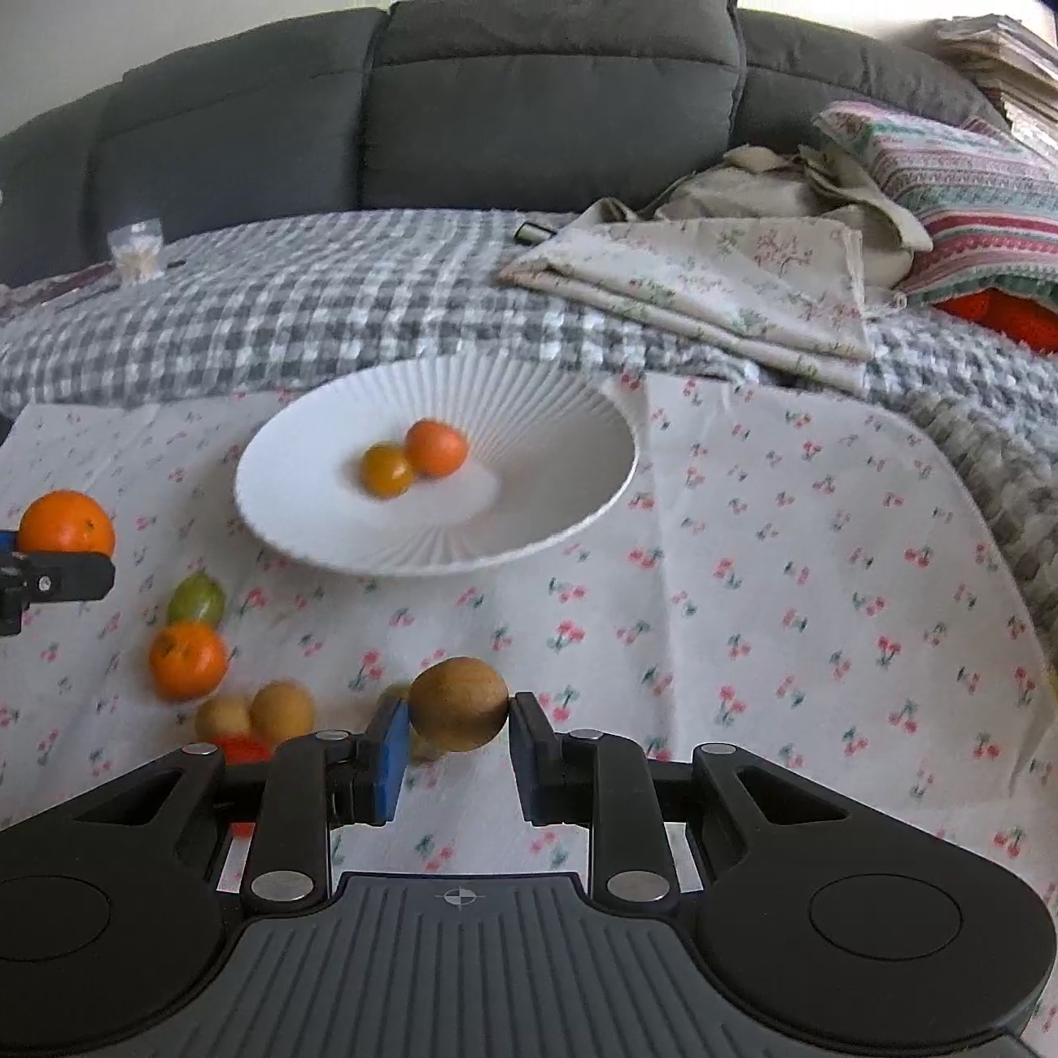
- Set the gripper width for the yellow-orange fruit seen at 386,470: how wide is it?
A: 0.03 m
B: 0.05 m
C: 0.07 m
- A: 0.03 m
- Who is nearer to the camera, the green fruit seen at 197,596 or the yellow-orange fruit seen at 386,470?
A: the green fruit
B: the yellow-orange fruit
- A: the green fruit
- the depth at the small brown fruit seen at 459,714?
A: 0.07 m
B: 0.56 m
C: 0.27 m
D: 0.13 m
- D: 0.13 m
